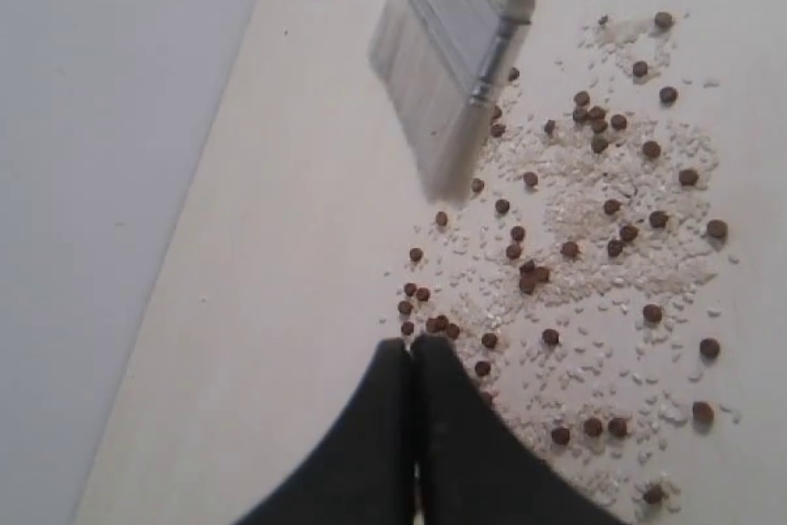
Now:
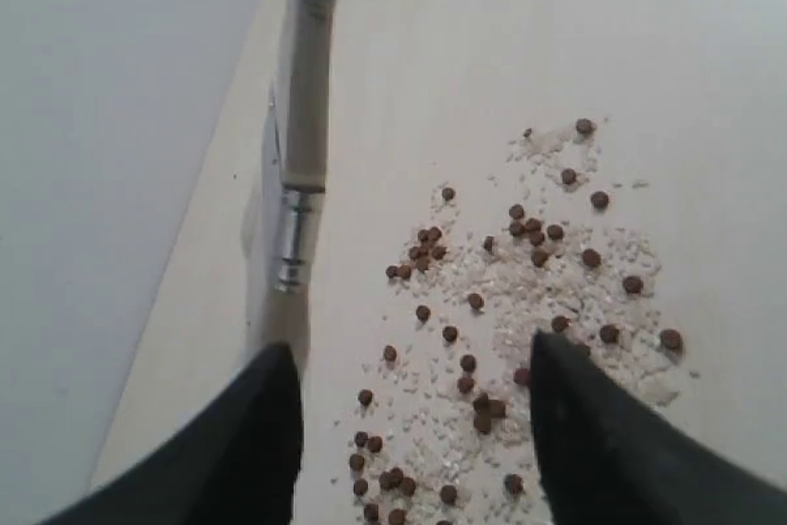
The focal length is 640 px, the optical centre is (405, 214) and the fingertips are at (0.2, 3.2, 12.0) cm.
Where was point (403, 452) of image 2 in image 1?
[449, 303]
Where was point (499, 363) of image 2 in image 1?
[547, 236]
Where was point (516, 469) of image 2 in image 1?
[554, 325]
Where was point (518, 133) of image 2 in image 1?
[593, 19]
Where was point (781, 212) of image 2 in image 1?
out of view
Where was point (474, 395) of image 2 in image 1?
[521, 261]
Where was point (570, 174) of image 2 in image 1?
[643, 67]
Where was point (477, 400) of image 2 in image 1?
[523, 265]
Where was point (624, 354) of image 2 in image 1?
[670, 238]
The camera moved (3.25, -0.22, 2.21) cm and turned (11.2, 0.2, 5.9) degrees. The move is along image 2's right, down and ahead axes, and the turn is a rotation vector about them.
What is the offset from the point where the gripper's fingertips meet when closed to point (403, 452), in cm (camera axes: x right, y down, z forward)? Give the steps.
Match in image 1: (449, 303)
Lens distortion: small
Without the rotation = (449, 303) rotated by (-11.2, -0.2, -5.9) degrees = (465, 430)
Disparity in x = 465 - 403 = 62 px
Pixels from centre = 465 - 405 = 60 px
Depth = (focal length · move right - pixels from centre · move ahead) / disparity = (640 · 3.25 - 60 · 2.21) / 62 = (2080 - 132.6) / 62 = 1947.4 / 62 = 31.4 cm
Right of the camera = (x - centre x) · depth / focal length = (403 - 405) · 31.4 / 640 = -0.1 cm
Down from the camera = (y - centre y) · depth / focal length = (452 - 214) · 31.4 / 640 = 11.7 cm
From the fingertips = (right, down, depth) - fingertips = (-0.1, 11.7, 31.4) - (0.2, 3.2, 12.0) = (-0.3, 8.5, 19.4) cm
Between the fingers? no
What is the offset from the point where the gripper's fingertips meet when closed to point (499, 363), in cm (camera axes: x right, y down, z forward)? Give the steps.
Match in image 1: (547, 236)
Lens distortion: small
Without the rotation = (547, 236) rotated by (-11.2, -0.2, -5.9) degrees = (556, 348)
Disparity in x = 556 - 499 = 57 px
Pixels from centre = 556 - 405 = 151 px
Depth = (focal length · move right - pixels from centre · move ahead) / disparity = (640 · 3.25 - 151 · 2.21) / 57 = (2080 - 333.71) / 57 = 1746.29 / 57 = 30.6 cm
Right of the camera = (x - centre x) · depth / focal length = (499 - 405) · 30.6 / 640 = 4.5 cm
Down from the camera = (y - centre y) · depth / focal length = (363 - 214) · 30.6 / 640 = 7.1 cm
From the fingertips = (right, down, depth) - fingertips = (4.5, 7.1, 30.6) - (0.2, 3.2, 12.0) = (4.3, 3.9, 18.6) cm
Between the fingers? no
